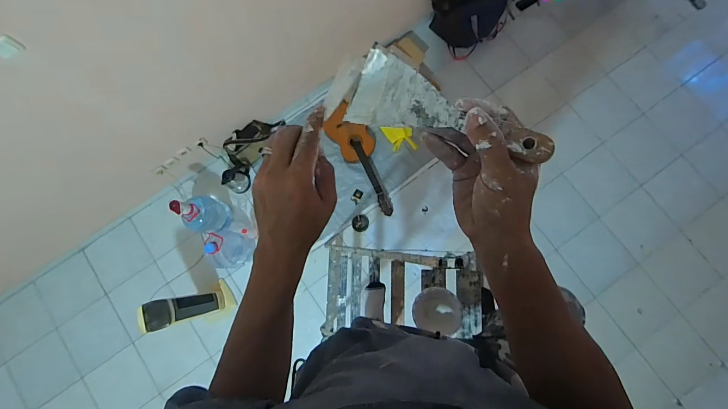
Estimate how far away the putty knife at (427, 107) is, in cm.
28.9
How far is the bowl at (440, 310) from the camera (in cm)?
93.4
